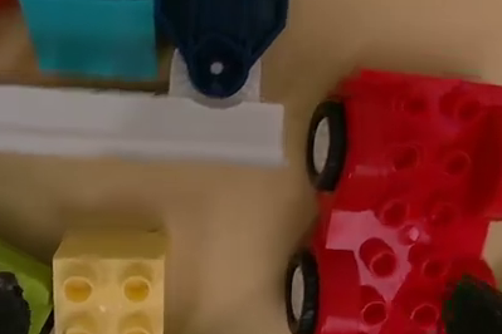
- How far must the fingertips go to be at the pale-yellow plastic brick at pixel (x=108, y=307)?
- Looks like 6.5 centimeters.
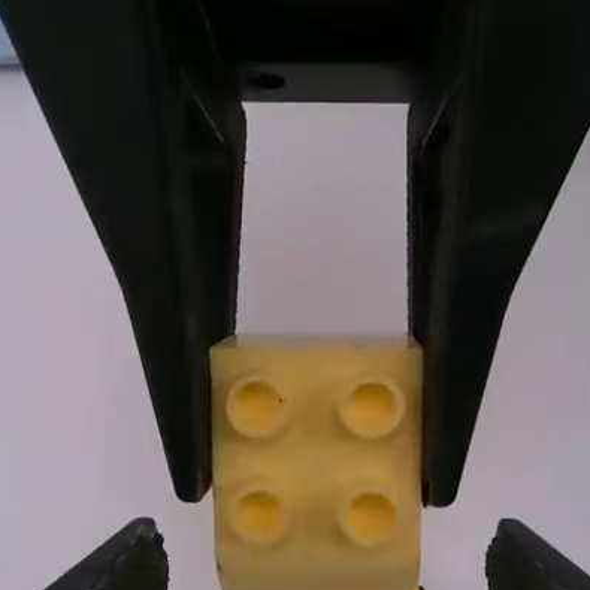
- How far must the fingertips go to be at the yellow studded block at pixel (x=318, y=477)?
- Looks like 1.8 centimeters.
